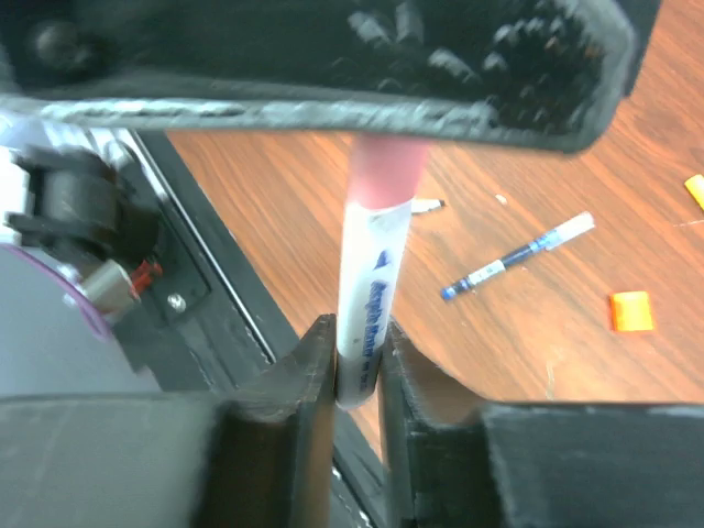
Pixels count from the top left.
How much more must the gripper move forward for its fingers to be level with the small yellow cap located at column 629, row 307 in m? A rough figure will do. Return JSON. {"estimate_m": 0.11}
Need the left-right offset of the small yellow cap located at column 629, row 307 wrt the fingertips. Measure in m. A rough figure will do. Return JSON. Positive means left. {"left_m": -0.21}
